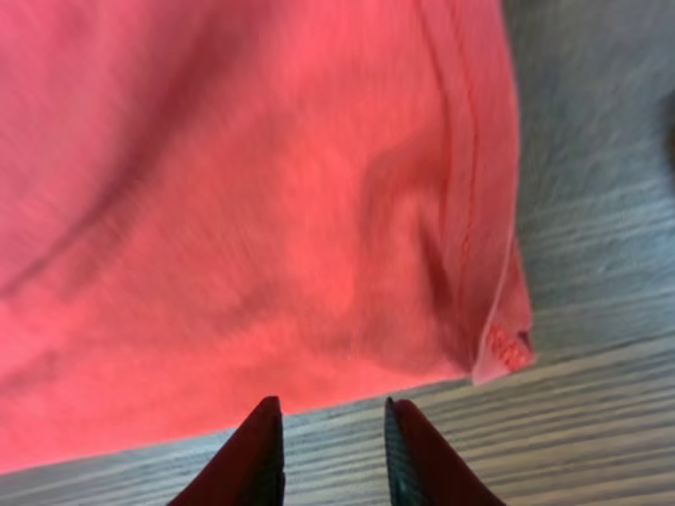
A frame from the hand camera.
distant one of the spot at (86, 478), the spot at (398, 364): the spot at (86, 478)
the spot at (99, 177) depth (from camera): 12.4 cm
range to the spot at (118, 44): 10.8 cm
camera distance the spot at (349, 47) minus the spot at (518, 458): -4.6 cm
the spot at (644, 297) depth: 11.7 cm
